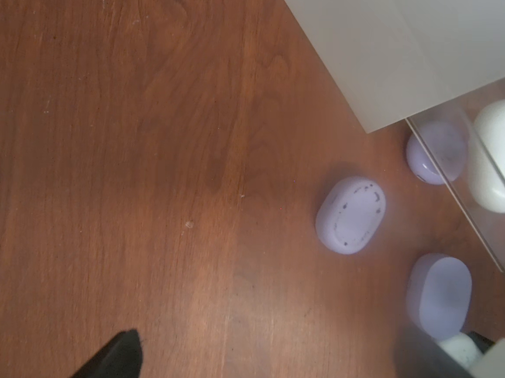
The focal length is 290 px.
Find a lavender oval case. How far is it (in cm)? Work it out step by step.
Position in the image: (351, 213)
Edges: (330, 249), (370, 180)
Span in pixels = √((370 - 330)² + (249 - 180)²) = 80 px
Actual span ≈ 5.6 cm
Depth = focal length · actual span / span in pixels = 290 · 5.6 / 80 = 20.3 cm
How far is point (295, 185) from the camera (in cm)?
23.8
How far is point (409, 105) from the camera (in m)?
0.182
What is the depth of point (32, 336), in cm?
20.7
